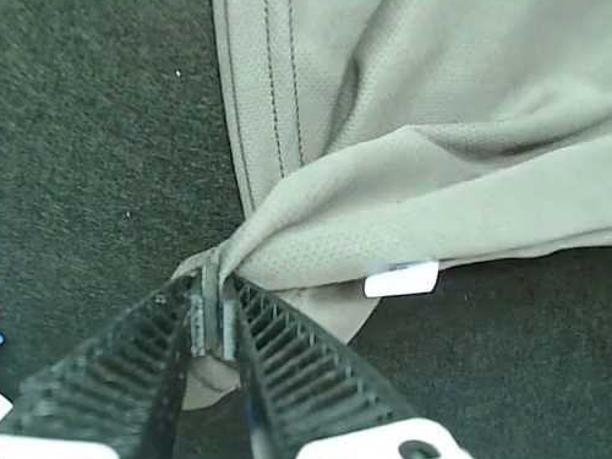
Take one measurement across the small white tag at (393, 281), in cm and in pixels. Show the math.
Physical span ≈ 2.0 cm
Edge pixels: (364, 285), (437, 276)
Span in pixels = sqrt((437 - 364)^2 + (285 - 276)^2) = 74 px
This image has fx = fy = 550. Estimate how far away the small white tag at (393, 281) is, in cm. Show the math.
Depth = focal length * physical span / span in pixels = 550 * 2.0 / 74 = 14.9 cm
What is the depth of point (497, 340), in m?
0.18
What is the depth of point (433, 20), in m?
0.15
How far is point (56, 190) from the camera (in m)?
0.17
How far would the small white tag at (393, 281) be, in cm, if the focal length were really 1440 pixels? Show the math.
Depth = focal length * physical span / span in pixels = 1440 * 2.0 / 74 = 38.9 cm
